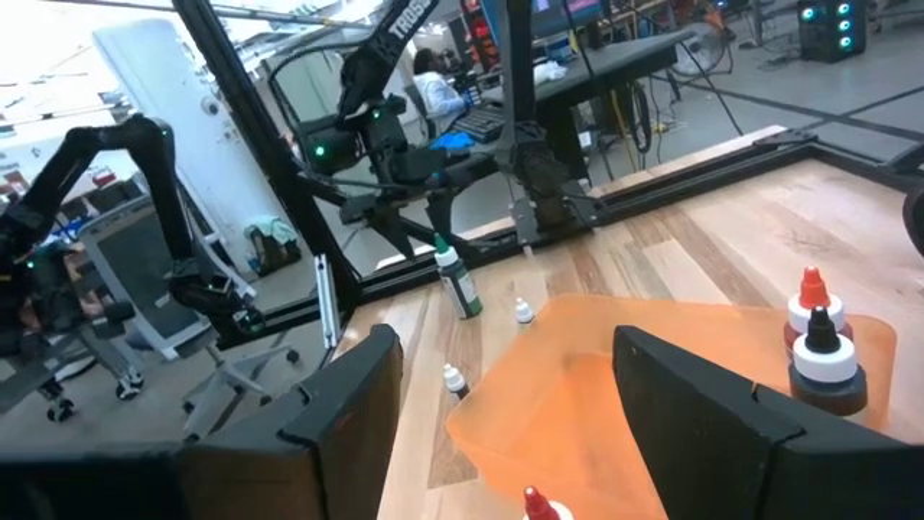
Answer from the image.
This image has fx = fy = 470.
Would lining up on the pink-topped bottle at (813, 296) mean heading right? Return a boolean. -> true
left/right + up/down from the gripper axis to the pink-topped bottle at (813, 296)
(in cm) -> right by 19.7 and down by 6.0
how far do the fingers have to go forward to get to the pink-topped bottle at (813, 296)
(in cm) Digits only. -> 15.5
